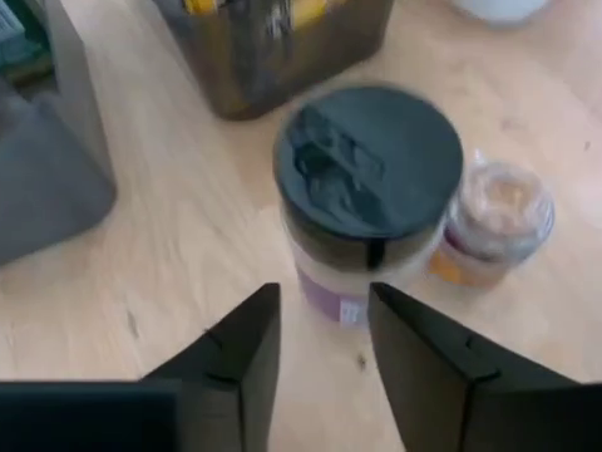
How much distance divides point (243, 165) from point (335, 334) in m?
0.107

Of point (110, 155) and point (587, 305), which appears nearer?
point (587, 305)

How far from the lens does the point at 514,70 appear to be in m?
0.243

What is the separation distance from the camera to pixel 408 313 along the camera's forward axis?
0.279ft

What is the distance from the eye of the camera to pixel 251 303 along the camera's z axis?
0.090 m

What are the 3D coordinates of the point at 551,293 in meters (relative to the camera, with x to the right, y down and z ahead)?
(0.113, 0.030, 0.187)

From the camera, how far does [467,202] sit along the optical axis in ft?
0.485

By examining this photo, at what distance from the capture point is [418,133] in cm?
9.9

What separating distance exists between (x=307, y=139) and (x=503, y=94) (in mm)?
185

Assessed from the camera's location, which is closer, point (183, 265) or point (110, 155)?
point (183, 265)

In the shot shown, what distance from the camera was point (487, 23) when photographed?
0.855 feet

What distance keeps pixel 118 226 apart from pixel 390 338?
0.590 ft

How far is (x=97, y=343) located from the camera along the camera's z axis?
193 millimetres

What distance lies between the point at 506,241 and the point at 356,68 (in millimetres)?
155

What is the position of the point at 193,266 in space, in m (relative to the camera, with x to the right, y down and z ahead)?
(-0.056, 0.021, 0.207)

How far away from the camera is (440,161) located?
9.6 cm

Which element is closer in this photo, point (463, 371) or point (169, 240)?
point (463, 371)
